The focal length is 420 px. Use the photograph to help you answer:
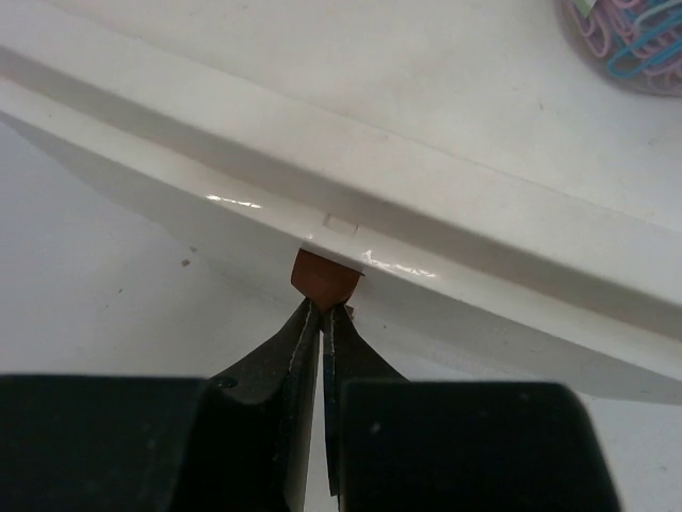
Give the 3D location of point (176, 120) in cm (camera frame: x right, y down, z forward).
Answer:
(-3.8, -3.3, 9.5)

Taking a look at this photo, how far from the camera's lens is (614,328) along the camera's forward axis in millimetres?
102

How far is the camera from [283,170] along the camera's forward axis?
3.78 inches

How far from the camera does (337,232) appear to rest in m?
0.108

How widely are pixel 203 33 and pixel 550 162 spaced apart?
0.318ft

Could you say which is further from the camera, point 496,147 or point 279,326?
point 279,326

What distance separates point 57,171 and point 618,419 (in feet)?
1.655

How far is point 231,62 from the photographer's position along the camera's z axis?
10.9cm

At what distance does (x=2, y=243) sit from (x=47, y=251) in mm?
39

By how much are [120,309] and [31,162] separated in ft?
0.534

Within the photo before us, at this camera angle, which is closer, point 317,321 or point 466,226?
point 466,226

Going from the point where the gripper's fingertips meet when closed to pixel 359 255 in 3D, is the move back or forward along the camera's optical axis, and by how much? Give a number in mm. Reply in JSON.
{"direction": "back", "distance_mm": 41}

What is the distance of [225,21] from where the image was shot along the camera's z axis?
4.42 inches

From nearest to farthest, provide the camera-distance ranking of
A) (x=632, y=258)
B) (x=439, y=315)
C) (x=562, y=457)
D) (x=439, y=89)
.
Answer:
(x=562, y=457)
(x=632, y=258)
(x=439, y=89)
(x=439, y=315)

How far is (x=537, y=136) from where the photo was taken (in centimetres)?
10.5

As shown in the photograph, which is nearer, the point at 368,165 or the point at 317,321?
the point at 368,165

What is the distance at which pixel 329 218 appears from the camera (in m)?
0.108

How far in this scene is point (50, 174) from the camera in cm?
36.1

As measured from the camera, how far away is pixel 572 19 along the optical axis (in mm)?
114

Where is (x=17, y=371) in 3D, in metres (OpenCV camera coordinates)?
(-0.248, 0.084, 0.316)

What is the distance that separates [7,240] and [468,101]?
391 millimetres

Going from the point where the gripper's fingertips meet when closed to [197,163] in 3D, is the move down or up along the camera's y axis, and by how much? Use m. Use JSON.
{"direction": "up", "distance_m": 0.043}

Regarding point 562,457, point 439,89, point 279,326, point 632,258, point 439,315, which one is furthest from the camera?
point 279,326

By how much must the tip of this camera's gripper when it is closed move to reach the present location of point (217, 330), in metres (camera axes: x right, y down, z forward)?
(-0.091, 0.037, 0.178)

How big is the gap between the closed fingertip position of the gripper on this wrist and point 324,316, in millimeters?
21

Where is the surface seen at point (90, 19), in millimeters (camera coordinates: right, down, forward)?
(-67, -65, 110)

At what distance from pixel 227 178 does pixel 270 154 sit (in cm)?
2.3
